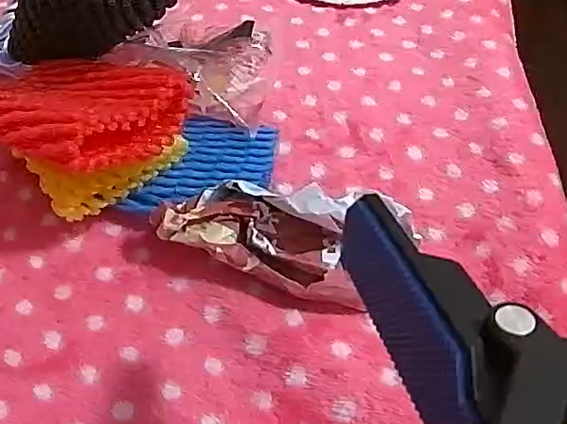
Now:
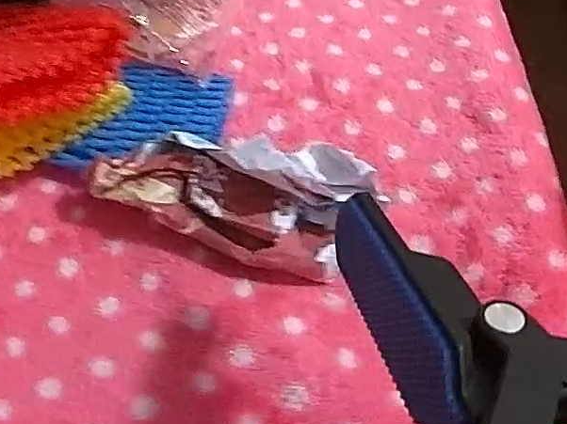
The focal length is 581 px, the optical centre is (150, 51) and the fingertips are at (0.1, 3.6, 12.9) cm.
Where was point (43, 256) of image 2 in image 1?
[112, 293]
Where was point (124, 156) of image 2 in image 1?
[186, 202]
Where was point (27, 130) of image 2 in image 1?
[98, 178]
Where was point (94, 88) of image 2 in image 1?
[161, 141]
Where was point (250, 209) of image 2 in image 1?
[301, 247]
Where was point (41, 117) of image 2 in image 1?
[113, 167]
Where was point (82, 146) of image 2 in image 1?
[144, 192]
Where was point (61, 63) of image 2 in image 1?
[135, 118]
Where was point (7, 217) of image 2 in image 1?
[75, 258]
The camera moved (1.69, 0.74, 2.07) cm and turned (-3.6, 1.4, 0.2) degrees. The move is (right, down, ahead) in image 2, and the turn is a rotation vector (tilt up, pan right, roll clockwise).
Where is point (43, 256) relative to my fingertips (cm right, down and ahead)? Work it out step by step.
Match in image 1: (112, 293)
Lens distortion: significant, but it mostly cancels in the depth
Without the rotation = (112, 293) rotated by (3.6, -1.4, -0.2) degrees = (100, 252)
Disparity in x = 100 - 43 = 57 px
Pixels from centre = 100 - 150 = -50 px
Depth = (focal length * move right - pixels from centre * move ahead) / disparity = (581 * 1.69 - (-50) * 2.07) / 57 = (981.89 - (-103.5)) / 57 = 1085.39 / 57 = 19.0 cm
Right of the camera ~ -3.7 cm
Down from the camera ~ 7.1 cm
From the fingertips = (right, down, depth) - fingertips = (-3.7, 7.1, 19.0) - (0.1, 3.6, 12.9) = (-3.8, 3.5, 6.1) cm
Would the fingertips close on that exact spot? no
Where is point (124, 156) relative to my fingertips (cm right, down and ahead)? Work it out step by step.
Match in image 1: (186, 202)
Lens distortion: small
Without the rotation = (186, 202) rotated by (3.6, -1.4, -0.2) degrees = (172, 163)
Disparity in x = 172 - 124 = 48 px
Pixels from centre = 172 - 150 = 22 px
Depth = (focal length * move right - pixels from centre * move ahead) / disparity = (581 * 1.69 - 22 * 2.07) / 48 = (981.89 - 45.54) / 48 = 936.35 / 48 = 19.5 cm
Right of the camera = (x - centre x) * depth / focal length = (124 - 150) * 19.5 / 581 = -0.9 cm
Down from the camera = (y - centre y) * depth / focal length = (156 - 51) * 19.5 / 581 = 3.5 cm
From the fingertips = (right, down, depth) - fingertips = (-0.9, 3.5, 19.5) - (0.1, 3.6, 12.9) = (-1.0, -0.1, 6.6) cm
Would the fingertips close on that exact spot? no
